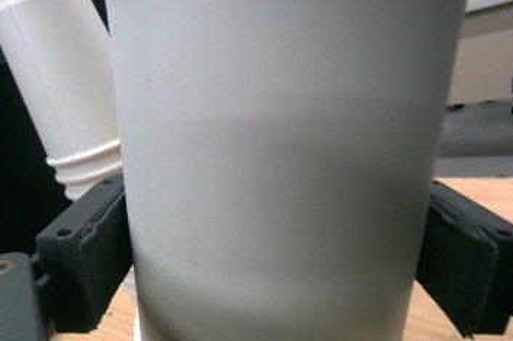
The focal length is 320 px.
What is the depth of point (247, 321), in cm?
6.2
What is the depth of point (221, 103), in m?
0.051
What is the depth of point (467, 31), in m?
1.172
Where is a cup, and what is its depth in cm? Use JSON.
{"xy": [279, 158], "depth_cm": 5.2}
